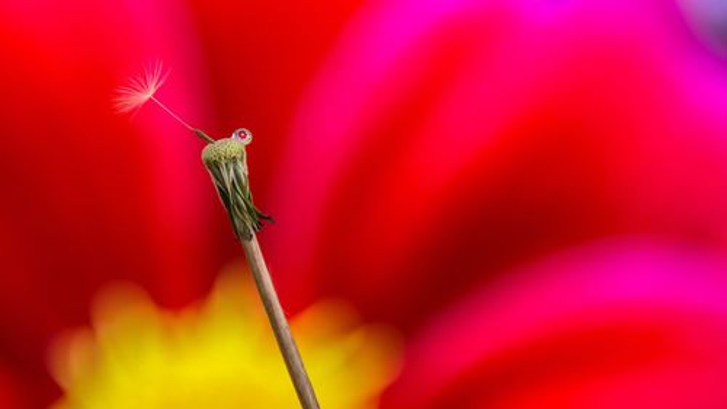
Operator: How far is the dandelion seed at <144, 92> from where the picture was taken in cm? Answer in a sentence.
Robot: The depth is 19.2 cm.
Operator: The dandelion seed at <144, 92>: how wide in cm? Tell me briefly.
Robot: Best guess: 0.6 cm.
